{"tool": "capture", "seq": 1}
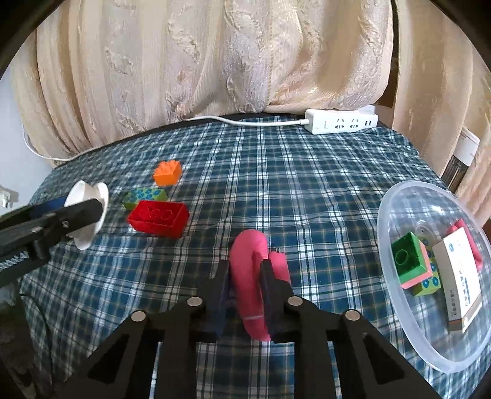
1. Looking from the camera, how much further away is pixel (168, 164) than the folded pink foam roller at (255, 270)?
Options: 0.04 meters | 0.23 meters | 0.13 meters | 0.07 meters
0.13 meters
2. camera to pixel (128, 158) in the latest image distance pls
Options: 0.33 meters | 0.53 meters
0.33 meters
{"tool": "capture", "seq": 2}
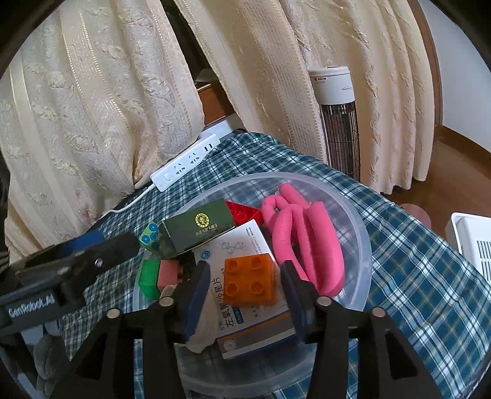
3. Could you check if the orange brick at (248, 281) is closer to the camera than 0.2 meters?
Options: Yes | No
Yes
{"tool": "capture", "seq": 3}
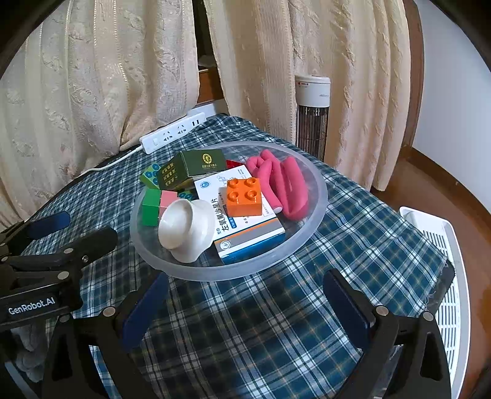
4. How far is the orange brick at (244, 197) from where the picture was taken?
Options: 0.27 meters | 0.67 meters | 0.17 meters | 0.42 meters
0.17 meters
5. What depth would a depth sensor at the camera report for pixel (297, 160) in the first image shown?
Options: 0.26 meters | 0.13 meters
0.26 meters
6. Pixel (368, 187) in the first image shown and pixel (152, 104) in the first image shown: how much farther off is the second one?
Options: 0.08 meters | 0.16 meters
0.16 meters
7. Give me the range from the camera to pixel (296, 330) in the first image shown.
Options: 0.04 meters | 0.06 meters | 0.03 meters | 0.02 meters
0.06 meters
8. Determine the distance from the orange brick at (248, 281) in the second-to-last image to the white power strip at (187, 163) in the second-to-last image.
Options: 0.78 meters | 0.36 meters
0.36 meters
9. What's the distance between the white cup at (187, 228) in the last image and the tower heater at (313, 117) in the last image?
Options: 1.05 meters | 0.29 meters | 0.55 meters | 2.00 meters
0.55 meters
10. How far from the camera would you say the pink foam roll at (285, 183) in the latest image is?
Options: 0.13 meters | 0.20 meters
0.20 meters
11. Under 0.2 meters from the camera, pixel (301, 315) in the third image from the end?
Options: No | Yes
Yes
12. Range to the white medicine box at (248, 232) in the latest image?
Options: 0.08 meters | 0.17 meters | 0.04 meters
0.17 meters
